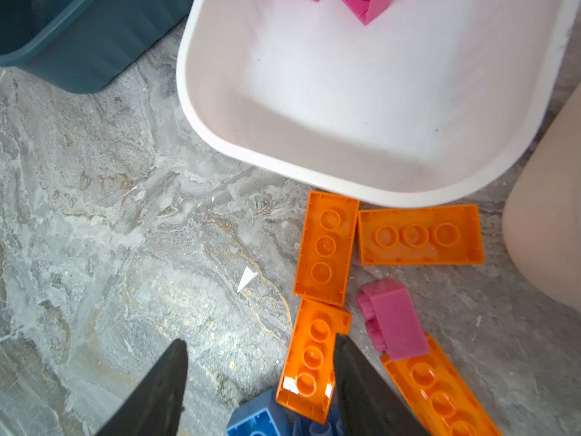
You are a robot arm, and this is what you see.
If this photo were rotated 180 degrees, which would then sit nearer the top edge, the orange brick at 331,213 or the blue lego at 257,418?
the blue lego
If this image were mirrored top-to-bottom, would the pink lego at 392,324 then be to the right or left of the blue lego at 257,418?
right
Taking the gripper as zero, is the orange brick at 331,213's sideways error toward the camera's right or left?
right
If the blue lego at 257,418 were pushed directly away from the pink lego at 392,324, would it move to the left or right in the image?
left
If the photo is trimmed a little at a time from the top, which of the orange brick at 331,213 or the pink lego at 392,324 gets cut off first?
the orange brick
